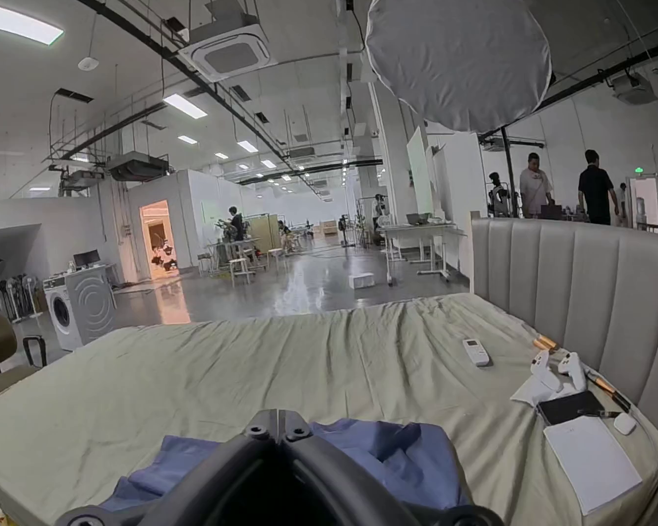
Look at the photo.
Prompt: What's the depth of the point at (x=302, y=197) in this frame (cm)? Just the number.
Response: 766.3

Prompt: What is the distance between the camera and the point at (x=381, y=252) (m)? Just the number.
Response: 6.292

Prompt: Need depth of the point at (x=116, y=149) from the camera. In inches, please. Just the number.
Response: 233.5

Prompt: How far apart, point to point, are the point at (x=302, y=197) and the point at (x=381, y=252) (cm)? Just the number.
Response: 283.4

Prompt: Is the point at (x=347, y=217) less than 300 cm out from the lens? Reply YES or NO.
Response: NO.

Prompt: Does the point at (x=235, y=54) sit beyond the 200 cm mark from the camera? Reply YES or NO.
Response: YES.

